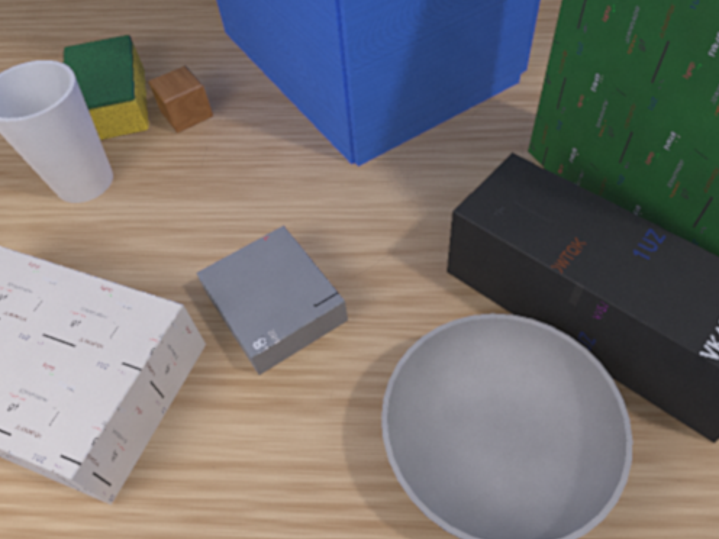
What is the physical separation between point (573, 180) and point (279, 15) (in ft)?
0.875

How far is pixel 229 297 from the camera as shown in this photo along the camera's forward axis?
40.2 centimetres

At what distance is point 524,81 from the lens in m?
0.554

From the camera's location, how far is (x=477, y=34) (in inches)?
18.72

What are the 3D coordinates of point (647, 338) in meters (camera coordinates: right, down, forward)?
(0.160, 0.038, 0.331)

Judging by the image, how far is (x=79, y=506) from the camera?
35.6cm

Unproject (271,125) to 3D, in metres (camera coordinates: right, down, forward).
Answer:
(-0.079, -0.130, 0.540)

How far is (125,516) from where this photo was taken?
1.150 feet

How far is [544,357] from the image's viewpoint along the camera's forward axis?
0.369 metres

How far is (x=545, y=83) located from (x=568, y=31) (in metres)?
0.049

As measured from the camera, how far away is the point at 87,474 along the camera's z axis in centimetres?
32.4

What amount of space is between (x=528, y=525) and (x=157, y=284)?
30.0cm

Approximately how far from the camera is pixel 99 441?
0.326m

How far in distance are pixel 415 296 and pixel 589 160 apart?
162 millimetres

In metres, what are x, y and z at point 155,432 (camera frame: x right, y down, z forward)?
(-0.129, 0.103, 0.379)

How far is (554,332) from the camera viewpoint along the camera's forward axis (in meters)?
0.358
